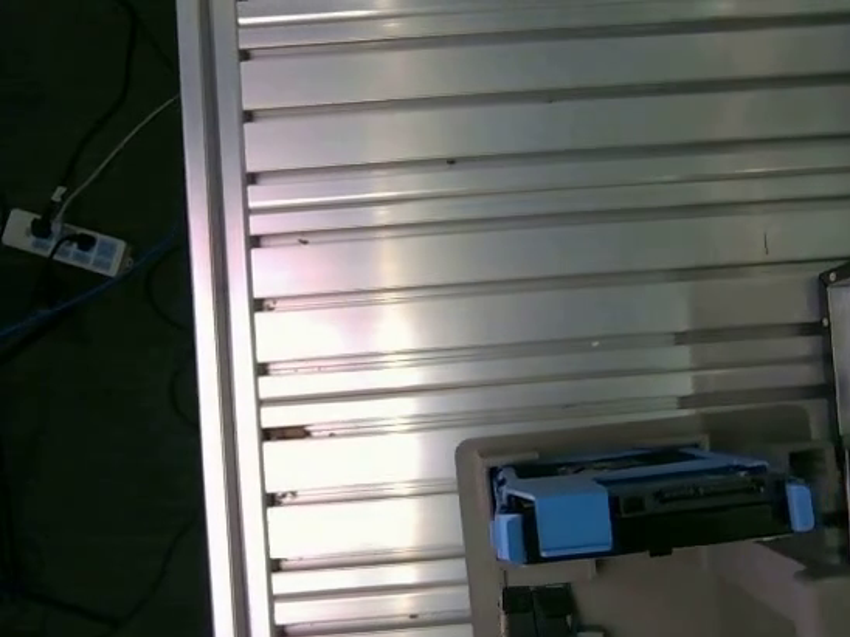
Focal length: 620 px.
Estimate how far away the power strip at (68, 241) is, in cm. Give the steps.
Real size ≈ 7.6 cm
Endpoints: (62, 263), (73, 226)
Size in the image = √((73 − 62)² + (263 − 226)²) = 39 px
Distance from the camera = focal length × real size / size in the image = 620 × 7.6 / 39 = 120.8 cm
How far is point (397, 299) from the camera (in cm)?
38.3
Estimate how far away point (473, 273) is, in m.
0.385
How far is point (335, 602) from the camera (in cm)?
37.4
